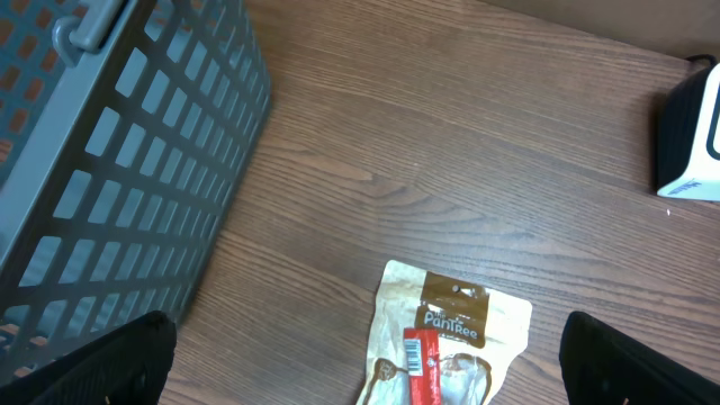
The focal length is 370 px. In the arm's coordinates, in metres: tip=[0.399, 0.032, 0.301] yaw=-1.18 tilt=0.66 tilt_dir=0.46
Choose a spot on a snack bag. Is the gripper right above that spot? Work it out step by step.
Snack bag: pixel (448, 331)
Going straight down, the gripper lands at: (374, 293)
Gap right in the picture: about 0.073 m
Gap up in the picture: about -0.035 m
Picture right, in the arm's axes = (cos(yaw), sin(yaw)) = (cos(-1.18), sin(-1.18)) = (0.381, -0.925)
Picture up, in the arm's axes = (-sin(yaw), cos(yaw)) = (0.925, 0.381)
Move = gap right * picture right + gap up * picture up = 0.073 * (0.381, -0.925) + (-0.035) * (0.925, 0.381) = (-0.005, -0.081) m
New position = tip + move = (0.399, 0.032) + (-0.005, -0.081) = (0.394, -0.049) m
Length of the move = sqrt((-0.005)^2 + (-0.081)^2) = 0.081 m
Lined up (within 0.02 m)? 0.081 >= 0.02, so no
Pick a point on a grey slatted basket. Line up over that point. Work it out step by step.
Grey slatted basket: pixel (118, 189)
Going straight down, the gripper lands at: (374, 293)
Gap right in the picture: about -0.149 m
Gap up in the picture: about 0.064 m
Picture right, in the arm's axes = (cos(yaw), sin(yaw)) = (cos(-1.18), sin(-1.18)) = (0.381, -0.925)
Picture up, in the arm's axes = (-sin(yaw), cos(yaw)) = (0.925, 0.381)
Move = gap right * picture right + gap up * picture up = -0.149 * (0.381, -0.925) + 0.064 * (0.925, 0.381) = (0.002, 0.162) m
New position = tip + move = (0.399, 0.032) + (0.002, 0.162) = (0.401, 0.194) m
Length of the move = sqrt(0.002^2 + 0.162^2) = 0.162 m
Lined up before the move (within 0.02 m)? 0.162 >= 0.02, so no
